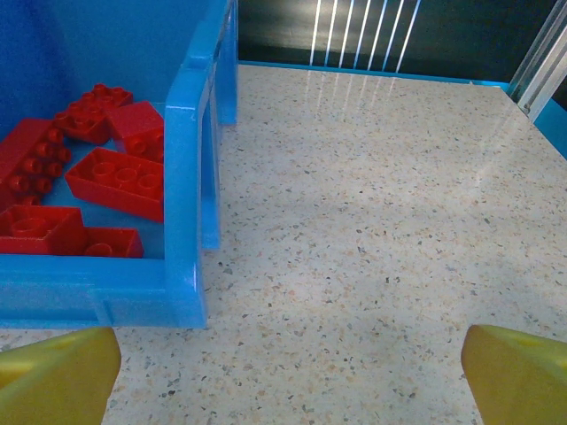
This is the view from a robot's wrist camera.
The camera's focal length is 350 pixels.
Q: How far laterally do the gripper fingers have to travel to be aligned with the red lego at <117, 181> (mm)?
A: left: 104 millimetres
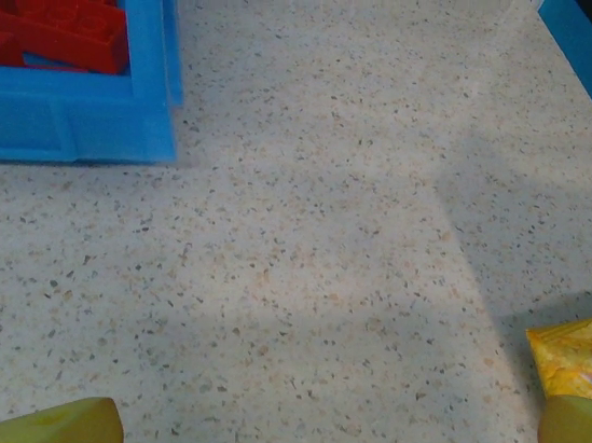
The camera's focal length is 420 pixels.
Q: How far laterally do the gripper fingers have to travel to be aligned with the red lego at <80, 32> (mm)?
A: left: 130 millimetres
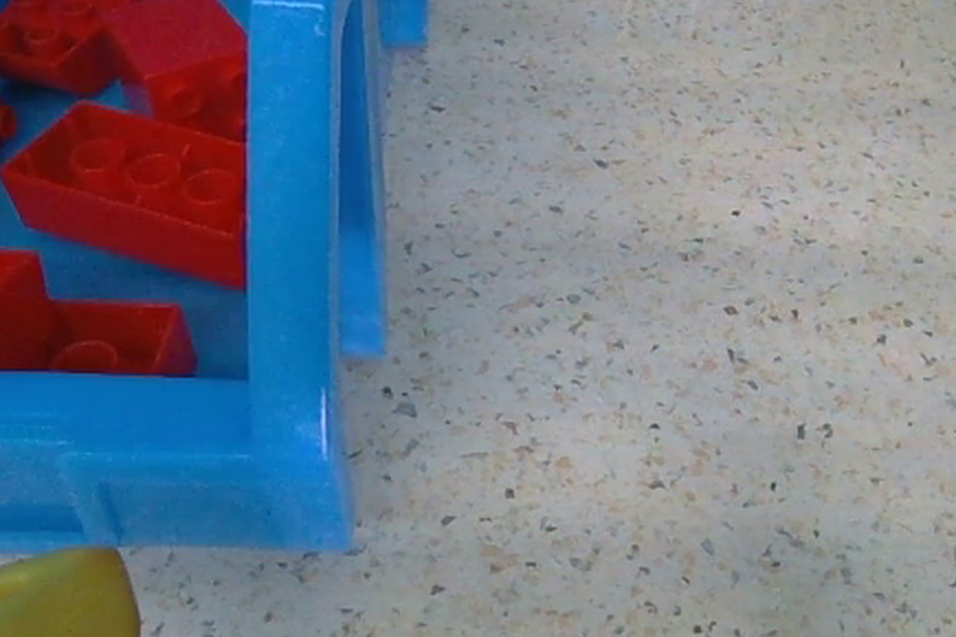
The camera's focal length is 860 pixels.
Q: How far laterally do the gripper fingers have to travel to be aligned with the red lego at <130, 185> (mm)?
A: left: 104 millimetres
